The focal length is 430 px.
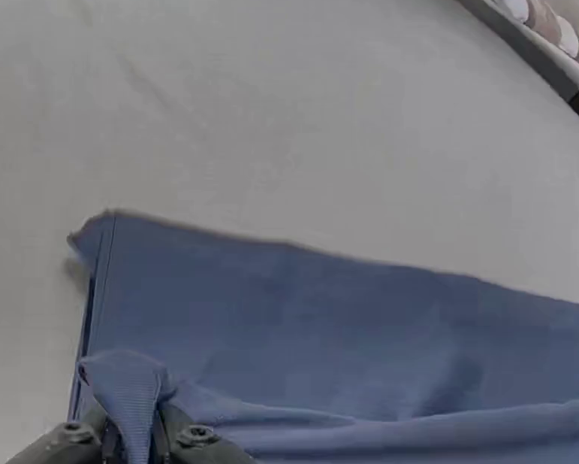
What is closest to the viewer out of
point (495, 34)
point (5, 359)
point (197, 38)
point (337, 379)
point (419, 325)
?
point (5, 359)

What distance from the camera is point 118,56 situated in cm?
31.0

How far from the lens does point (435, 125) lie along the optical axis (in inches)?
17.54

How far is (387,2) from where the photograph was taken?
2.676 ft

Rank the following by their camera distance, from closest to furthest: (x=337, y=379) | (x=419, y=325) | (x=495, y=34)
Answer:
1. (x=337, y=379)
2. (x=419, y=325)
3. (x=495, y=34)

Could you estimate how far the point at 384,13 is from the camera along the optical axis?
2.388 feet

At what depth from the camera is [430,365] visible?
8.02 inches

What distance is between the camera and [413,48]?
0.623m

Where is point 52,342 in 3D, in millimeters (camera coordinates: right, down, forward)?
(-95, 47, 152)

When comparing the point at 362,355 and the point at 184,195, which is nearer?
the point at 362,355

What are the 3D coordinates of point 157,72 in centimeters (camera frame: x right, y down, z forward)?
(-9.8, -12.7, 31.1)

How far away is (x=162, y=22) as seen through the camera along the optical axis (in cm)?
37.9

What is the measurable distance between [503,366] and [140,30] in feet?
1.267

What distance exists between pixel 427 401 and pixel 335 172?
17.3cm

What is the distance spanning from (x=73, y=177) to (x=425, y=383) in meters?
0.211

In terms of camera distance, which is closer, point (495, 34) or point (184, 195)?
point (184, 195)

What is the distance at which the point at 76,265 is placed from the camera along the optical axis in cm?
17.9

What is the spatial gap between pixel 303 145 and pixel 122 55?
165 mm

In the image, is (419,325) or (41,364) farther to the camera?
(419,325)

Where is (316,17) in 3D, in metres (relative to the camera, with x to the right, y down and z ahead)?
(0.053, -0.289, 0.549)

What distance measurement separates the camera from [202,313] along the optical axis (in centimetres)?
17.7

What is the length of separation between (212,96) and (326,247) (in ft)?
0.490

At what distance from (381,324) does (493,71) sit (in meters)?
0.764
